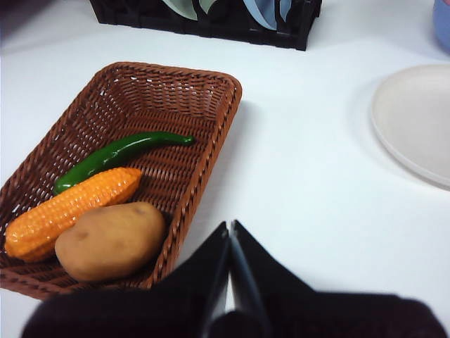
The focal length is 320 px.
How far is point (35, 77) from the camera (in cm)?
52.9
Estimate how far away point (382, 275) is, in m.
0.299
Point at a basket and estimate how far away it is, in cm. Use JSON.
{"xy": [130, 98], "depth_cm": 44.1}
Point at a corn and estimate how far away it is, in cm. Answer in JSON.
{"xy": [31, 235], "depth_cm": 28.0}
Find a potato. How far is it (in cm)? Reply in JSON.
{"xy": [113, 239], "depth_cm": 26.4}
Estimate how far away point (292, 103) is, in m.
0.455
